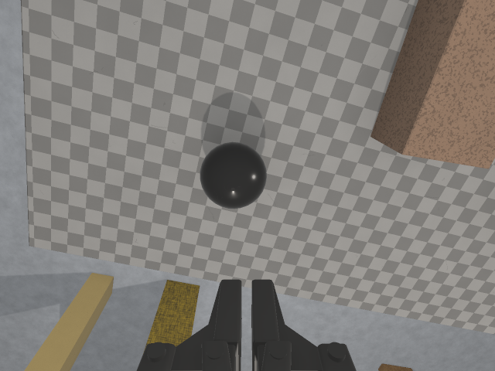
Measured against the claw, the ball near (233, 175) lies left.
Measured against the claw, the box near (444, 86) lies right.
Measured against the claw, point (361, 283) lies right.
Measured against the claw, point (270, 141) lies right.
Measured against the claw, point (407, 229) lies right.
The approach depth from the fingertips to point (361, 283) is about 0.181 m.
